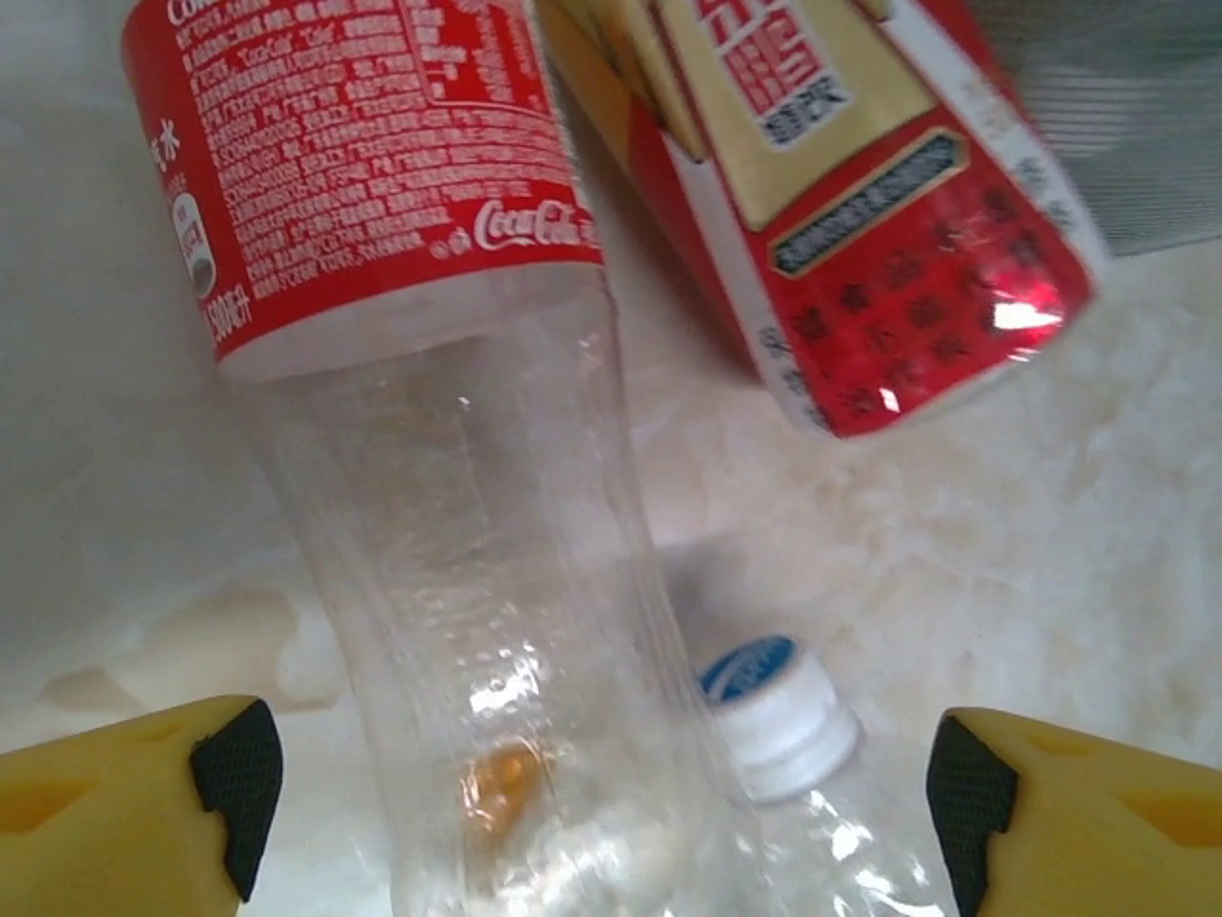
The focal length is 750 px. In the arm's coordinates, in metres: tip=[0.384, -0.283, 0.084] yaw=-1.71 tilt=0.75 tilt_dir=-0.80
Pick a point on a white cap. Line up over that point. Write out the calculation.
White cap: at (787, 726)
Where the gripper would land: (440, 666)
Gap right in the image: about 0.058 m
Gap up in the image: about -0.011 m
Image right, in the arm's axes = (cos(yaw), sin(yaw)) = (cos(-1.71), sin(-1.71)) = (-0.139, -0.990)
Image up, in the arm's axes = (-sin(yaw), cos(yaw)) = (0.990, -0.139)
Move = gap right * image right + gap up * image up = 0.058 * (-0.139, -0.990) + (-0.011) * (0.990, -0.139) = (-0.019, -0.056) m
Goal = tip + move = (0.384, -0.283) + (-0.019, -0.056) = (0.365, -0.339) m
Length of the move = sqrt((-0.019)^2 + (-0.056)^2) = 0.059 m
Lined up before moving (within 0.02 m)? 0.059 >= 0.02, so no
